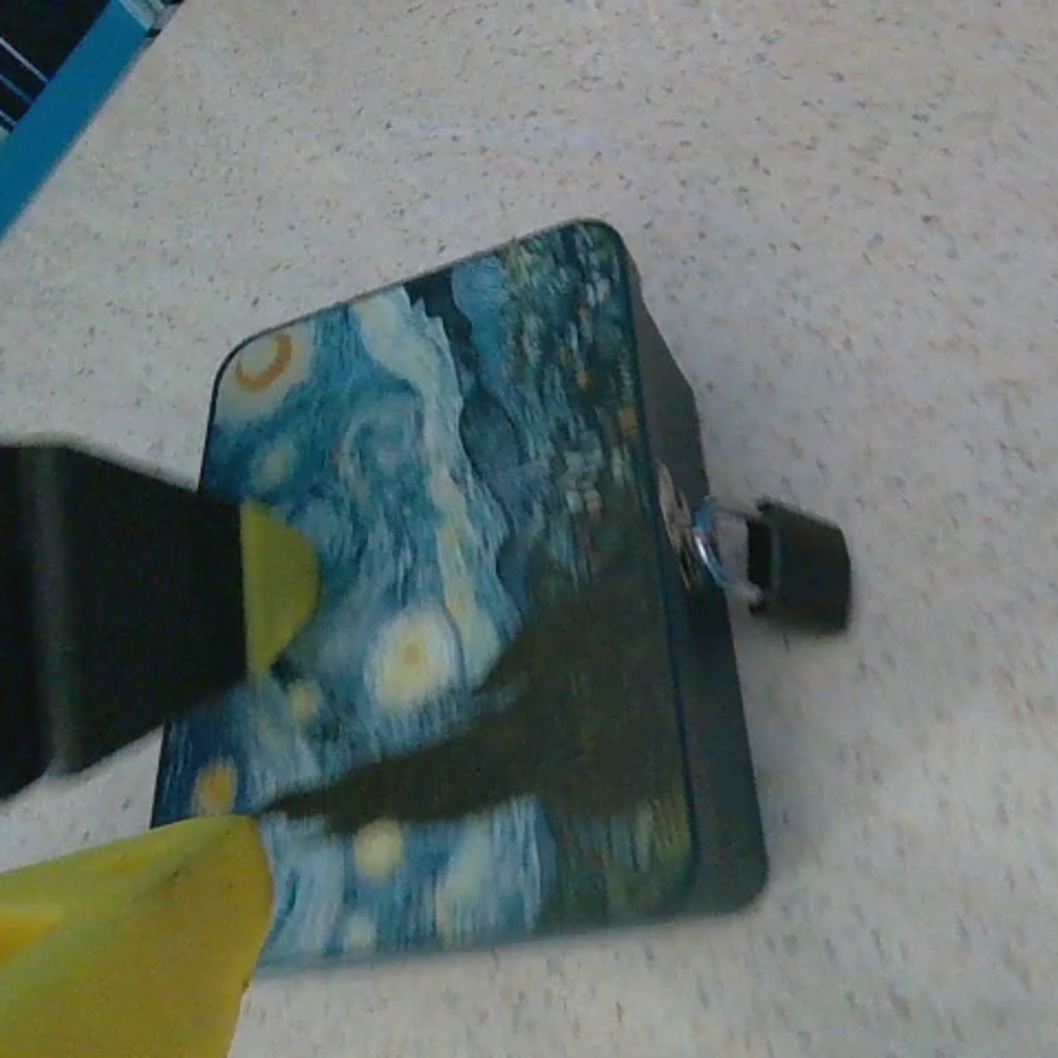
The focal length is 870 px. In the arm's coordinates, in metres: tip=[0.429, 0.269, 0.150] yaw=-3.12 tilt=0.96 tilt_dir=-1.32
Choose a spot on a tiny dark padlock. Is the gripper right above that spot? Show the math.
Tiny dark padlock: pixel (799, 569)
Spot straight below the gripper: (844, 919)
Offset right in the image ≈ 0.000 m
Offset up in the image ≈ 0.082 m
Image right, in the arm's axes = (cos(yaw), sin(yaw)) = (cos(-3.12), sin(-3.12)) = (-1.000, -0.022)
Image up, in the arm's axes = (-sin(yaw), cos(yaw)) = (0.022, -1.000)
Move = offset right × image right + offset up × image up = 0.000 × (-1.000, -0.022) + 0.082 × (0.022, -1.000) = (0.002, -0.082) m
Target = tip + move = (0.429, 0.269) + (0.002, -0.082) = (0.431, 0.187) m
Length of the move = √(0.002² + (-0.082)²) = 0.082 m
Lined up (within 0.02 m)? 0.082 ≥ 0.02, so no
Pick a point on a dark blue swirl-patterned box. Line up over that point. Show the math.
Dark blue swirl-patterned box: pixel (459, 594)
Spot straight below the gripper: (844, 919)
Offset right in the image ≈ -0.069 m
Offset up in the image ≈ 0.064 m
Image right, in the arm's axes = (cos(yaw), sin(yaw)) = (cos(-3.12), sin(-3.12)) = (-1.000, -0.022)
Image up, in the arm's axes = (-sin(yaw), cos(yaw)) = (0.022, -1.000)
Move = offset right × image right + offset up × image up = -0.069 × (-1.000, -0.022) + 0.064 × (0.022, -1.000) = (0.070, -0.062) m
Target = tip + move = (0.429, 0.269) + (0.070, -0.062) = (0.499, 0.207) m
Length of the move = √(0.070² + (-0.062)²) = 0.094 m
Lined up already (within 0.02 m)? 0.094 ≥ 0.02, so no
